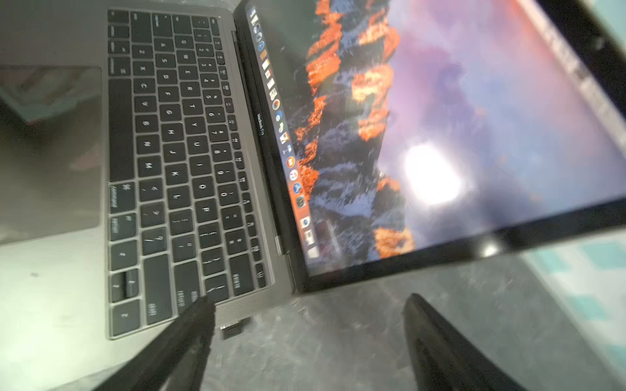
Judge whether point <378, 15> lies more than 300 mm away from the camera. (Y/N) N
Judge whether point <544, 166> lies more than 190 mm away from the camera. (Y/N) N
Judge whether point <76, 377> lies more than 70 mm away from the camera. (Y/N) Y
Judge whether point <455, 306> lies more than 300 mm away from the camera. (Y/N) N
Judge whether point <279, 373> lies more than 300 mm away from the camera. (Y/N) N
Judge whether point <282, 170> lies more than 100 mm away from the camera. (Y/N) Y
